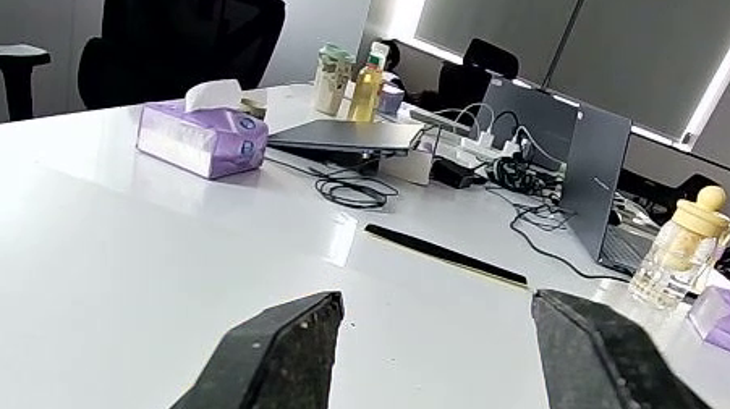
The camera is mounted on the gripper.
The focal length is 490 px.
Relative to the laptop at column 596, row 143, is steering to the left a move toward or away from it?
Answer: Away from.
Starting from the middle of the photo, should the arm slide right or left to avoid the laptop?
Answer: Left.
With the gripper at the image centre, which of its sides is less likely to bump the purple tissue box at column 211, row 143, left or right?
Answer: Right.
